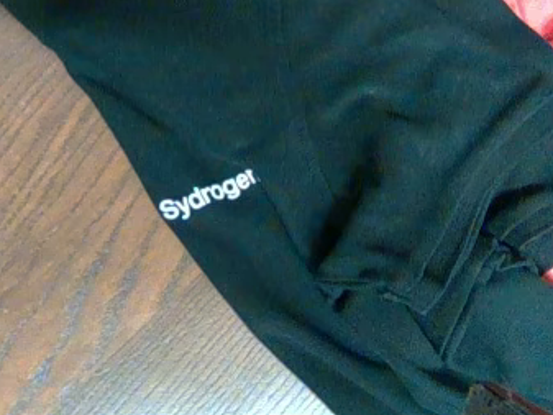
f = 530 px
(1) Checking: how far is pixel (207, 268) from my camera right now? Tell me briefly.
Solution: Roughly 30.3 centimetres from the viewpoint.
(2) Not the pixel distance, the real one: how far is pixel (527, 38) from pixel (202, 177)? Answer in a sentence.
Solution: It comes to 19.3 centimetres.
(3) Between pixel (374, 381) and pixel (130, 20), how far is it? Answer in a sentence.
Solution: I get 24.5 centimetres.
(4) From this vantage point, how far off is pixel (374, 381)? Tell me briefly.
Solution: Estimated at 30.7 centimetres.
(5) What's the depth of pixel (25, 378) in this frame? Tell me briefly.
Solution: Around 28.5 centimetres.
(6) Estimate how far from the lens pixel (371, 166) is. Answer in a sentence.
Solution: It's 30.6 centimetres away.
